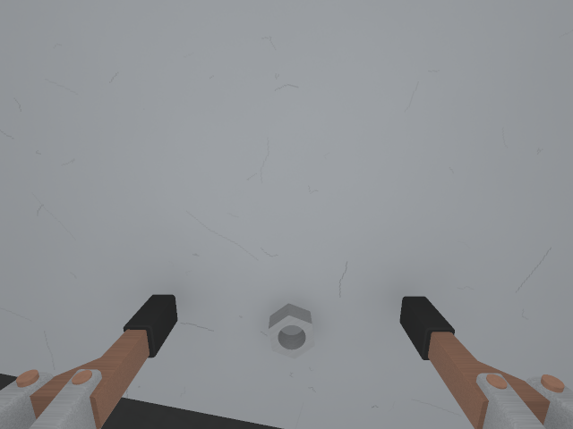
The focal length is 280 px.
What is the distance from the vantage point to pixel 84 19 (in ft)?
0.347

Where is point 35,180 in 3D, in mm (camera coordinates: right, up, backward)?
(-107, 14, -119)

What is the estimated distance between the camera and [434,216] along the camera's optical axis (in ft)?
0.400

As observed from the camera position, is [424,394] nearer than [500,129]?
No

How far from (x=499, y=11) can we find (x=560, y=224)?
0.092 metres

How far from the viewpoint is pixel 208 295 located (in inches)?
5.13

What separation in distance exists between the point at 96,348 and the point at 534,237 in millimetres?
210

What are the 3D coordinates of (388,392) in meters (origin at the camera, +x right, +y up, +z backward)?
(0.051, -0.090, -0.142)

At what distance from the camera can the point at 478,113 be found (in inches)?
4.44

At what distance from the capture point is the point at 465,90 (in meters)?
0.111

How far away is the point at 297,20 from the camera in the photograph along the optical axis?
10.6cm

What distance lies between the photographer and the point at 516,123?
11.4 centimetres

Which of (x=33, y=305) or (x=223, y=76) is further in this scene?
(x=33, y=305)

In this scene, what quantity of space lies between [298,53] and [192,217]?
80 mm

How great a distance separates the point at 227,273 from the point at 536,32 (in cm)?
15.7

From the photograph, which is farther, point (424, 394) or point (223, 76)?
point (424, 394)

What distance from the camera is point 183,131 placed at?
11.5 cm
